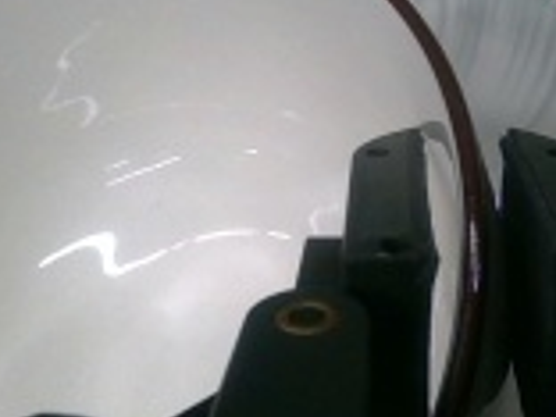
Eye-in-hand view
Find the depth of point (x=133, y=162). 18.8 centimetres
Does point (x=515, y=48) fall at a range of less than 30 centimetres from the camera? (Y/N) Y
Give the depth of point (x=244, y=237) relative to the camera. 18.2 centimetres
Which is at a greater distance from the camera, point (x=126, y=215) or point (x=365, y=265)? point (x=126, y=215)
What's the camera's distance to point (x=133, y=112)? 18.4 centimetres
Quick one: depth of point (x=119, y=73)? 18.1 centimetres
